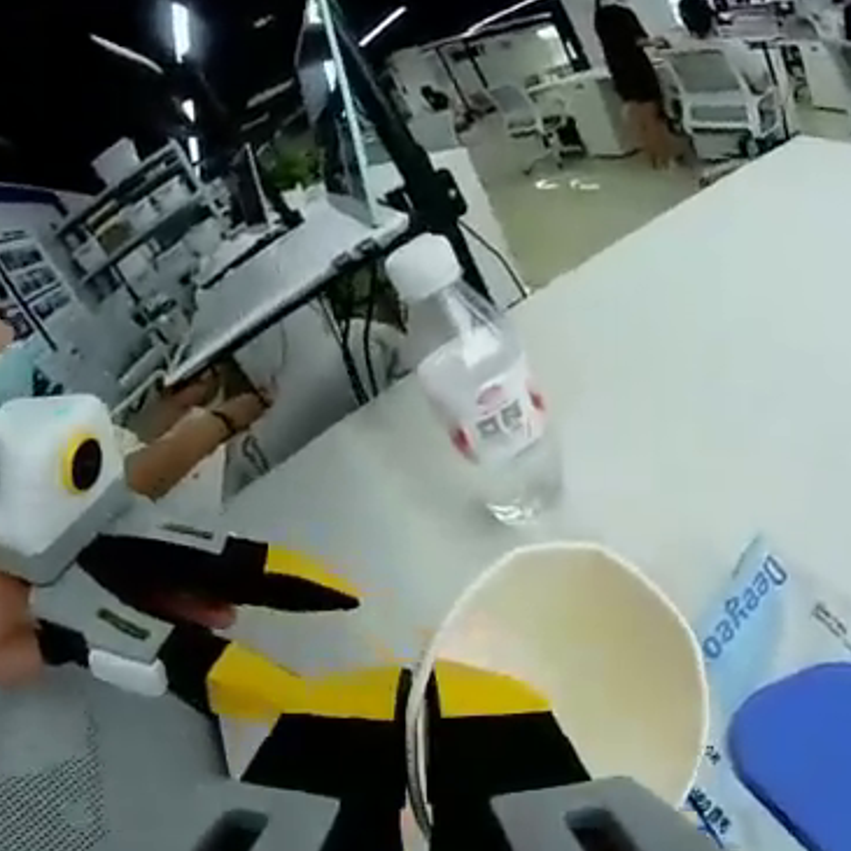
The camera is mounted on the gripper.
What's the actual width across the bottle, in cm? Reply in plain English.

The bottle is roughly 5.1 cm across.

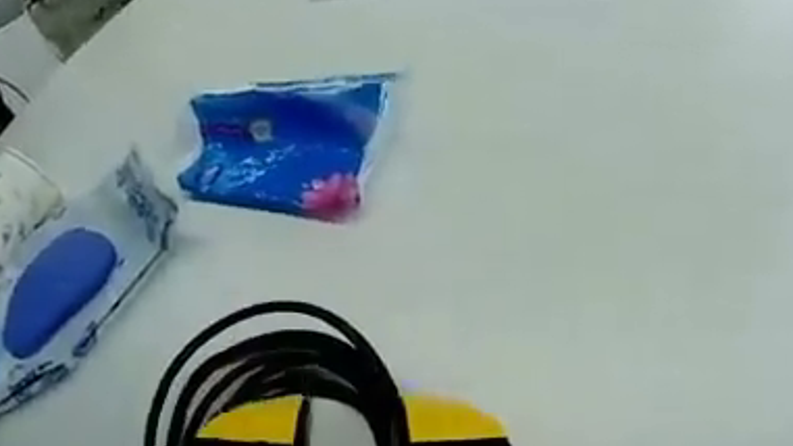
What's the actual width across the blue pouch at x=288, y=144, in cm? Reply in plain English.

The blue pouch at x=288, y=144 is roughly 7.6 cm across.

